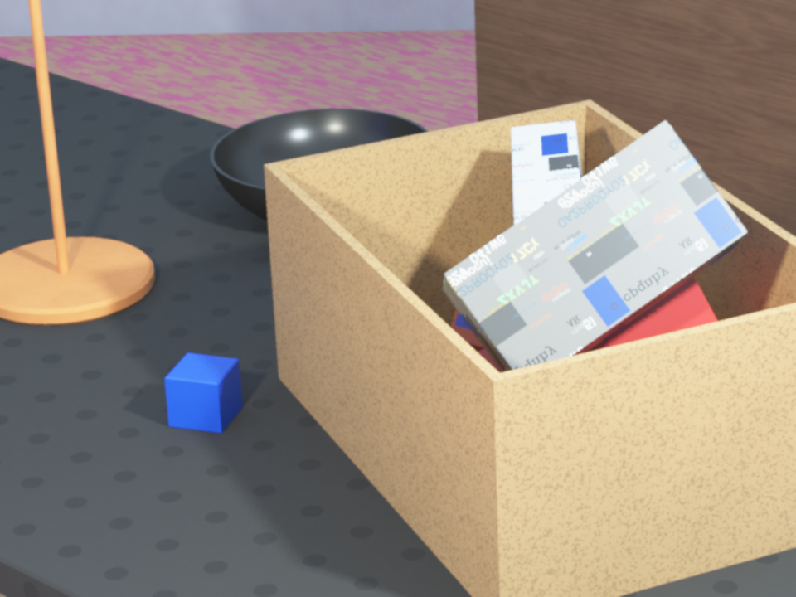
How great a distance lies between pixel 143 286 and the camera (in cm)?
196.4

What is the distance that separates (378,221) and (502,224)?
102mm

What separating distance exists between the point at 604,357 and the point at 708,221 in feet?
0.468

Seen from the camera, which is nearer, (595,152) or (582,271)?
(582,271)

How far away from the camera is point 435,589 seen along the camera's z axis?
1.560 m

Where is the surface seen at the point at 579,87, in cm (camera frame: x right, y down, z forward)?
(20.1, -23.4, 275.0)

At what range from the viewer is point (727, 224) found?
1559 mm

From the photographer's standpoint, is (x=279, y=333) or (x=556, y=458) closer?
(x=556, y=458)

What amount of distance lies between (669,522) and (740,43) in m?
1.131

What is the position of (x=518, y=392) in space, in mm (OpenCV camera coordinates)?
(71, 55, 1454)

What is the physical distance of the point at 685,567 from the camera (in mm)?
1557

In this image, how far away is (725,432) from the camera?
1.528 m

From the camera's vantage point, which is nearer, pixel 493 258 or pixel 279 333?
pixel 493 258

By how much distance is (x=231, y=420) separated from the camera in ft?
5.827

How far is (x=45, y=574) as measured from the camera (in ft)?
5.237

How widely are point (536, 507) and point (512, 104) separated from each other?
1381 mm

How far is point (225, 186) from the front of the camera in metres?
2.056
